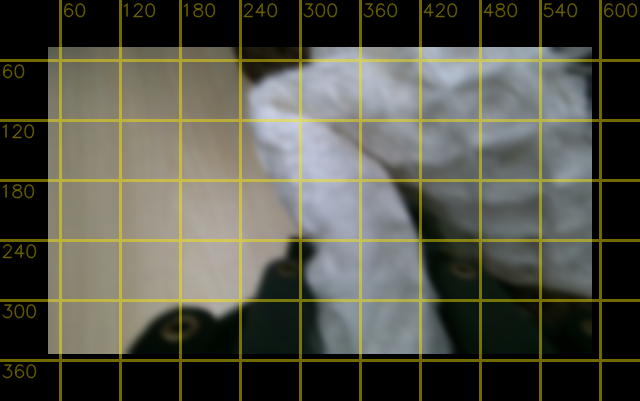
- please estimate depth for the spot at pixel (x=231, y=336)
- 3 inches
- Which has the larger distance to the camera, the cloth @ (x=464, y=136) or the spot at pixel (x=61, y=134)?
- the spot at pixel (x=61, y=134)
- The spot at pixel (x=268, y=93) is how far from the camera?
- 3 inches
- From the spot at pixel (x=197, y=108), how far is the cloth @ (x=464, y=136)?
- 7 inches
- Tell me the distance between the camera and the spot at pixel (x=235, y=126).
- 7 inches
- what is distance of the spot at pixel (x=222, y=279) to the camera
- 5 inches
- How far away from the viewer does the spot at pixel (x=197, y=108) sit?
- 7 inches
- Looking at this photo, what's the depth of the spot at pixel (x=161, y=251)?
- 6 inches
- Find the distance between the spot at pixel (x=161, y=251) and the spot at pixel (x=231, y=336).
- 4 inches
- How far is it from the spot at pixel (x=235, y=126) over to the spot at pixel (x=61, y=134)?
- 4 inches
